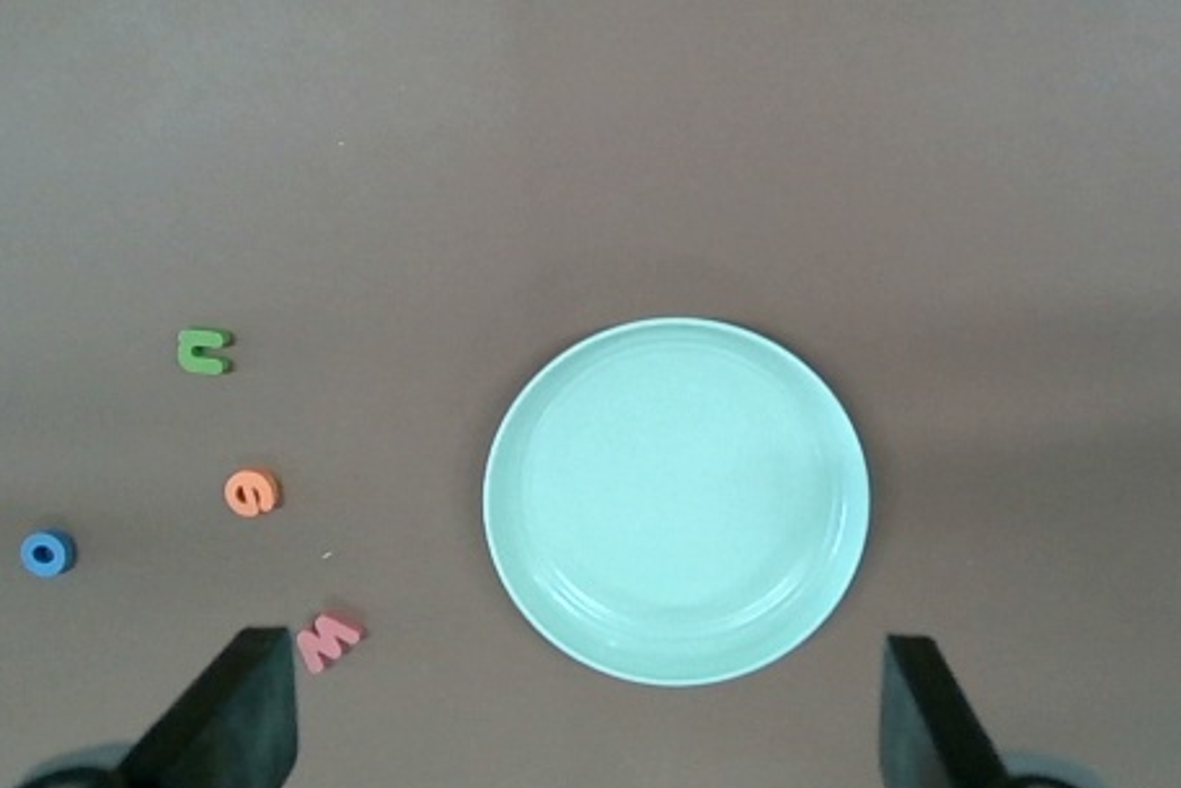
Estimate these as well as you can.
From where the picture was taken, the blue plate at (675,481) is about 21.1 in away.
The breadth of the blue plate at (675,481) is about 7.8 in.
